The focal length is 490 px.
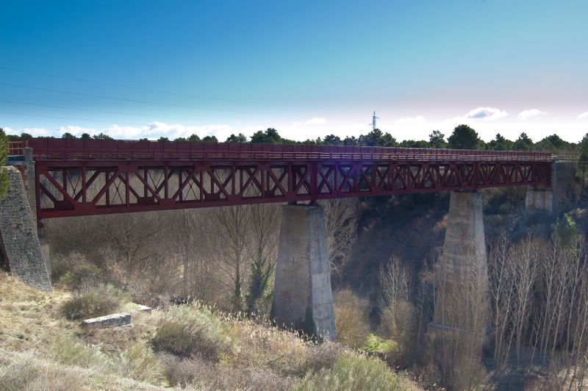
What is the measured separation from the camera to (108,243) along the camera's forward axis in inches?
1473

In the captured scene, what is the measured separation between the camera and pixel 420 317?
117 ft

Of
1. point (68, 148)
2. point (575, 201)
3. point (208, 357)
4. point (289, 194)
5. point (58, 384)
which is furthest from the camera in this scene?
point (575, 201)

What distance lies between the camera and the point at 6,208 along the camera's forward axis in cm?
1717

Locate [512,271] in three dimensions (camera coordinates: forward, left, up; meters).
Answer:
(30.39, -13.44, -4.68)

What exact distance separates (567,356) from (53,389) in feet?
89.9

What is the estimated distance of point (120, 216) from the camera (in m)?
38.6

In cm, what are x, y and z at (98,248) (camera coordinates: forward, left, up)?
(3659, 1450, -389)

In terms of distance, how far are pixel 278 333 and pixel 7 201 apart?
1145 centimetres

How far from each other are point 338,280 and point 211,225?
620 inches

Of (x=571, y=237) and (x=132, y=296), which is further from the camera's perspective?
(x=571, y=237)

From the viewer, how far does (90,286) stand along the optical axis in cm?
1788

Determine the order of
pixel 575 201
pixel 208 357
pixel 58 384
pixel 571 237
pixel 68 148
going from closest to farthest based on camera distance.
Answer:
pixel 58 384 < pixel 208 357 < pixel 68 148 < pixel 571 237 < pixel 575 201

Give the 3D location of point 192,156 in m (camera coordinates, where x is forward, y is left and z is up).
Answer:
(21.94, 4.52, 1.74)

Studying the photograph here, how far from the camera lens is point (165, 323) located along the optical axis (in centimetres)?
1599

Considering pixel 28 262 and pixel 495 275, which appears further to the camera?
pixel 495 275

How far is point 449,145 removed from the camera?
64.6m

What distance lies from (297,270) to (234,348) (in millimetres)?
9525

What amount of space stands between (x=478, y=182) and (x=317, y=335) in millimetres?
19971

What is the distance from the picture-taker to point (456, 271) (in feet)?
110

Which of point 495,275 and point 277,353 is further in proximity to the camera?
point 495,275

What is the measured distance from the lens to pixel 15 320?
13.5 m

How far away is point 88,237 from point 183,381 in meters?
27.4
